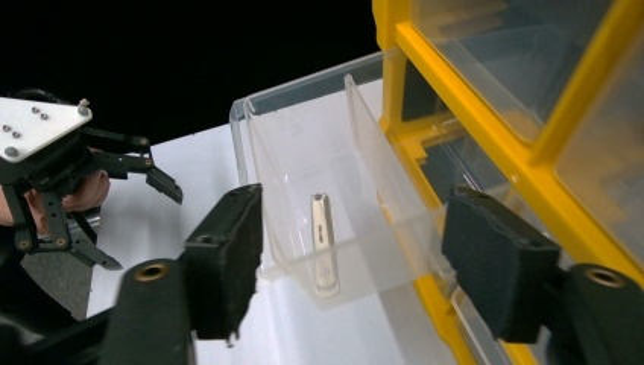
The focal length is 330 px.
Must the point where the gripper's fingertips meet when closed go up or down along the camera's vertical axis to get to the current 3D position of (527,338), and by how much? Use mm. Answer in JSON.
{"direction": "down", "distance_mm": 28}

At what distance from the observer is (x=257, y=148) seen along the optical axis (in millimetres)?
198

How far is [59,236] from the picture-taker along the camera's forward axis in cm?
26.1

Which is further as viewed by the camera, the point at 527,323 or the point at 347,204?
the point at 347,204

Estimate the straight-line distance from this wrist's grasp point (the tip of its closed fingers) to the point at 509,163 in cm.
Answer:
7.3

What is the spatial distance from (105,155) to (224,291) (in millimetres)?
289

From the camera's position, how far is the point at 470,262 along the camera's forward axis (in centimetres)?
8.7

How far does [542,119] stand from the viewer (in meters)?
0.123

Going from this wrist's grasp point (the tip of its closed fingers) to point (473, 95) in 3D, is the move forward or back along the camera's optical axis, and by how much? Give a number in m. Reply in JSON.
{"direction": "forward", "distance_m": 0.043}

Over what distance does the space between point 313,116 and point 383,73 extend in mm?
55

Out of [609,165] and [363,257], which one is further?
[363,257]

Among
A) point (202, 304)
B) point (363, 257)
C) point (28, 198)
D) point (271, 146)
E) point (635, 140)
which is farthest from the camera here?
point (28, 198)

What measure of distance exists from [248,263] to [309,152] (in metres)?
0.178

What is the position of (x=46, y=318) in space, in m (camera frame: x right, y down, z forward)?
(-0.448, 0.222, 0.534)

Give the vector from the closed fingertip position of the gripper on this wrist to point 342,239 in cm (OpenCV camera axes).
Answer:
(1.4, 5.5, 24.5)

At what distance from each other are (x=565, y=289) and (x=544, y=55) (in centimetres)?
9.1

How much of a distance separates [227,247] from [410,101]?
0.684 ft

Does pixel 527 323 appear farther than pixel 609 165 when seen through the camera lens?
No

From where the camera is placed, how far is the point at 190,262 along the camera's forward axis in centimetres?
6.8

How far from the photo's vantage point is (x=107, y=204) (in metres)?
0.427

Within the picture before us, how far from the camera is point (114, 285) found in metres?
0.357

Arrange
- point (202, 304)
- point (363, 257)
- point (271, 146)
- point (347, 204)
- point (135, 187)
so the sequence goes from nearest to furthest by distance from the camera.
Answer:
1. point (202, 304)
2. point (363, 257)
3. point (271, 146)
4. point (347, 204)
5. point (135, 187)

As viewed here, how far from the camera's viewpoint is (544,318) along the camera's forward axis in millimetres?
70

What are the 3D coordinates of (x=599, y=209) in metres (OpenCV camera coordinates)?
(0.092, 0.009, 0.109)

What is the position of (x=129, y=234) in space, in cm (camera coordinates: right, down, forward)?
(-23.3, 6.4, 39.9)

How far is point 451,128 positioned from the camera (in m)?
0.262
